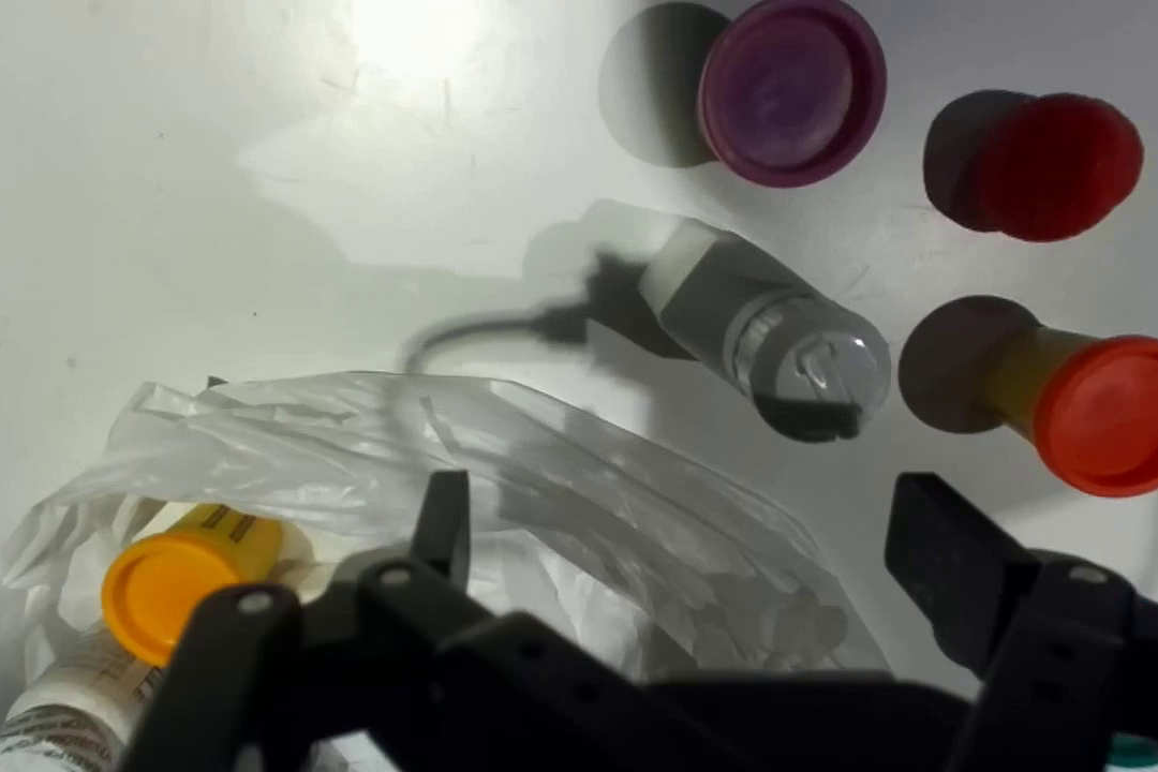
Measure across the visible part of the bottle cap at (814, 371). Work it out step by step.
Physical size ~ 3.6 cm
Edge pixels: (740, 333), (879, 405)
Size in pixels = sqrt((879 - 740)**2 + (405 - 333)**2) = 157 px
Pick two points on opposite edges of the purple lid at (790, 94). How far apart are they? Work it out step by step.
Physical size ~ 5.1 cm
Edge pixels: (697, 94), (885, 94)
Size in pixels = 885 - 697 = 188 px
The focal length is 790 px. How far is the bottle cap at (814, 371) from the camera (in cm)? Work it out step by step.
Depth = focal length * physical size / size in pixels = 790 * 3.6 / 157 = 18.1 cm
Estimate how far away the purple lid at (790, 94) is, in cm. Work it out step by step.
Depth = focal length * physical size / size in pixels = 790 * 5.1 / 188 = 21.4 cm
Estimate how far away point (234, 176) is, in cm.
28.2
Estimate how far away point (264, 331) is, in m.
0.298
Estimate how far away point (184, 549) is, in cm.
26.1
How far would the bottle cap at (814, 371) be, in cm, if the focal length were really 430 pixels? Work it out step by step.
Depth = focal length * physical size / size in pixels = 430 * 3.6 / 157 = 9.9 cm
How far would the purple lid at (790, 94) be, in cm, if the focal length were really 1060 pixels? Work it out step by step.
Depth = focal length * physical size / size in pixels = 1060 * 5.1 / 188 = 28.8 cm
